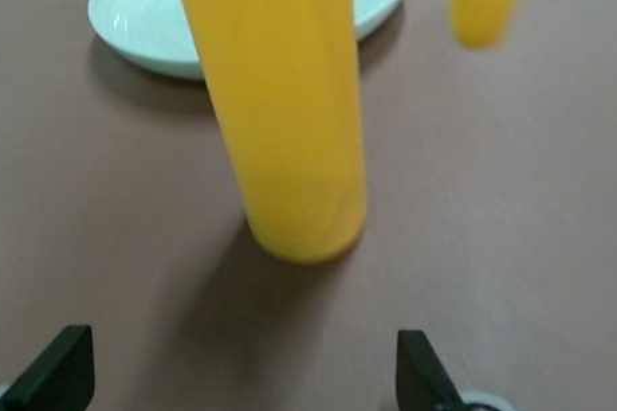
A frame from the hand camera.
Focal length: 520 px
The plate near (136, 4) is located 24.5 cm from the end effector's fingertips.
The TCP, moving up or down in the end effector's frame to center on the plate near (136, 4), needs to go 13.4 cm up.
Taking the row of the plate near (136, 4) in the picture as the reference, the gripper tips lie below it.
